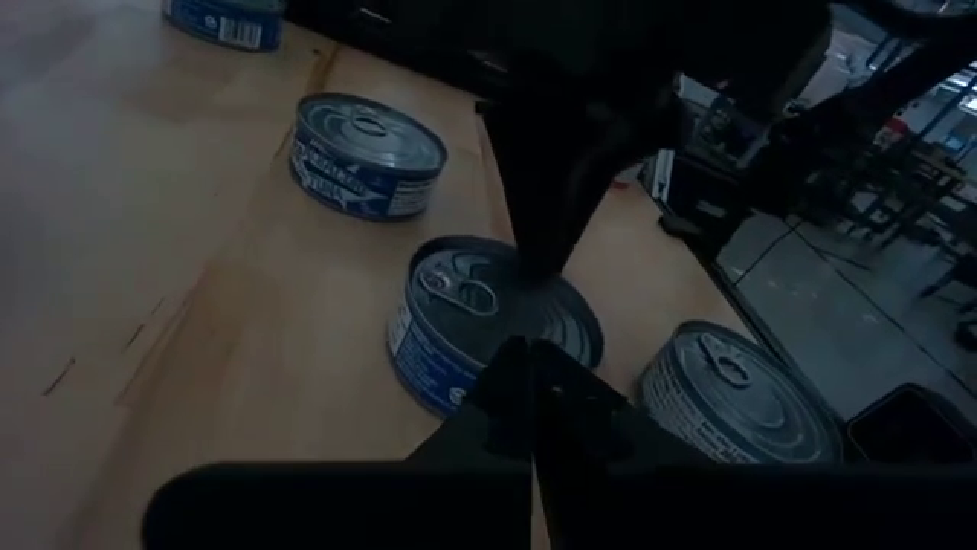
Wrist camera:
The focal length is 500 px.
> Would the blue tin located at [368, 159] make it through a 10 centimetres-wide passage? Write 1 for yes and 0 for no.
1
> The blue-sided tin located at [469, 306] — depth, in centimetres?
19.3 centimetres
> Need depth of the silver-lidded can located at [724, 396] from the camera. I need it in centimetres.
21.3 centimetres
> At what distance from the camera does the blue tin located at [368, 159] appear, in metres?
0.247 metres
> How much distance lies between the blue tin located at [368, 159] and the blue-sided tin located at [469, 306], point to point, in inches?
4.1 inches
